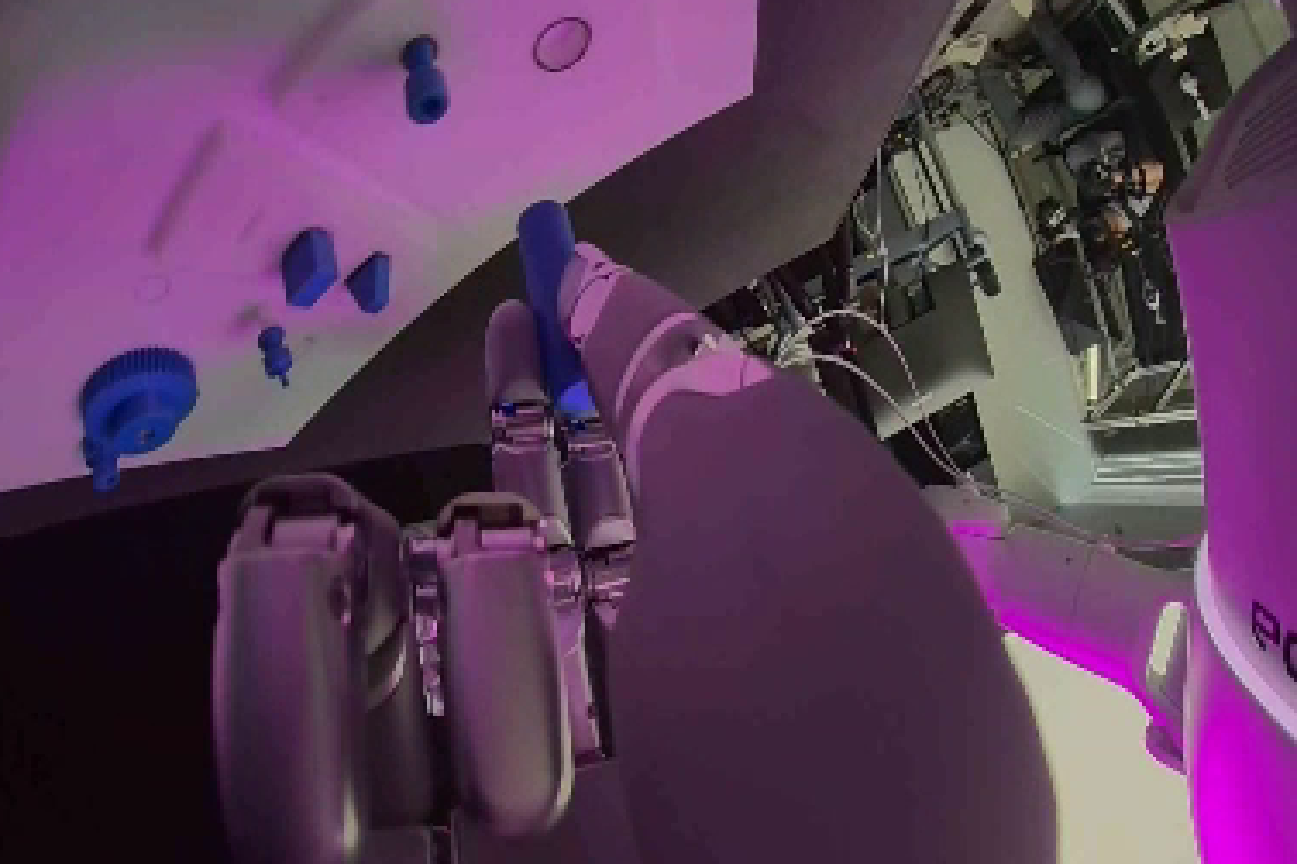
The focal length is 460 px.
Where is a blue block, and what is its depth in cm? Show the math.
Position in the image: (311, 263)
Edges: (309, 228), (309, 304)
Apparent span = 304 - 228 = 76 px
Real span ≈ 2.4 cm
Depth = focal length × real span / apparent span = 460 × 2.4 / 76 = 14.5 cm
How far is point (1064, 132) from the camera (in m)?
1.547
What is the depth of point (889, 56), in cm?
23.6
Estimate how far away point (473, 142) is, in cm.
15.5
